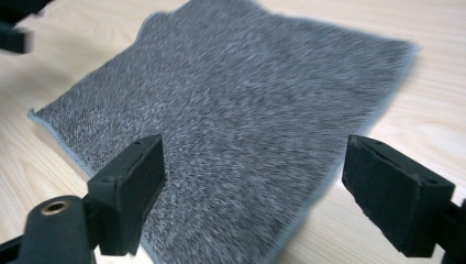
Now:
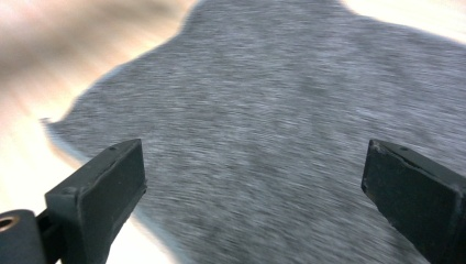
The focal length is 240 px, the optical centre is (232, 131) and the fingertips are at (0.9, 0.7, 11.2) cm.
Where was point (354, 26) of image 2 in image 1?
[261, 22]
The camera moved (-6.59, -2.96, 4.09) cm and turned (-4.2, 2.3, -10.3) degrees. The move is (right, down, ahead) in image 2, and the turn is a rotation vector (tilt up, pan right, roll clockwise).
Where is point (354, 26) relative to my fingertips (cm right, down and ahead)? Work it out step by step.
Same point in image 1: (261, 22)
Lens distortion: small
Corrected for the turn = (261, 22) rotated by (4.2, -2.3, 10.3) degrees = (273, 7)
Shift in x = 273 − 354 = -81 px
Pixels from centre = 273 − 232 = 41 px
Depth = (focal length × move right − pixels from centre × move ahead) / shift = (240 × (-6.59) − 41 × 4.09) / (-81) = (-1581.6 − 167.69) / (-81) = -1749.29 / (-81) = 21.6 cm
Right of the camera = (x − centre x) × depth / focal length = (354 − 232) × 21.6 / 240 = 11.0 cm
Down from the camera = (y − centre y) × depth / focal length = (26 − 131) × 21.6 / 240 = -9.4 cm
From the fingertips = (right, down, depth) − fingertips = (11.0, -9.4, 21.6) − (0.9, 0.7, 11.2) = (10.1, -10.1, 10.4) cm
Is that point where the fingertips would close? no
